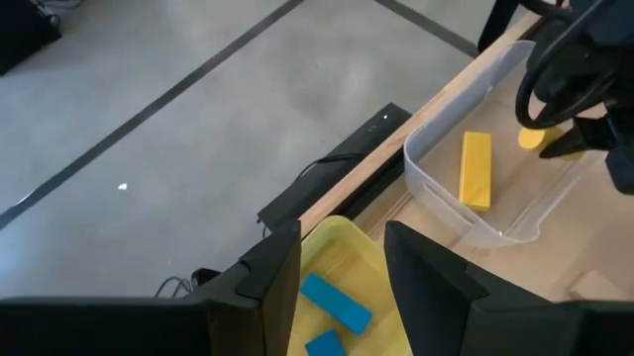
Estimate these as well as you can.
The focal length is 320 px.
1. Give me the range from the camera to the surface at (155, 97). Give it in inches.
63.5 inches
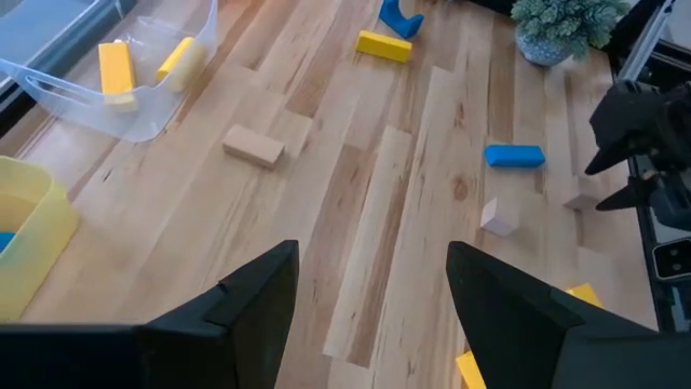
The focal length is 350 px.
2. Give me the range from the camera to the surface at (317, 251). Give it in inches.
13.9 inches
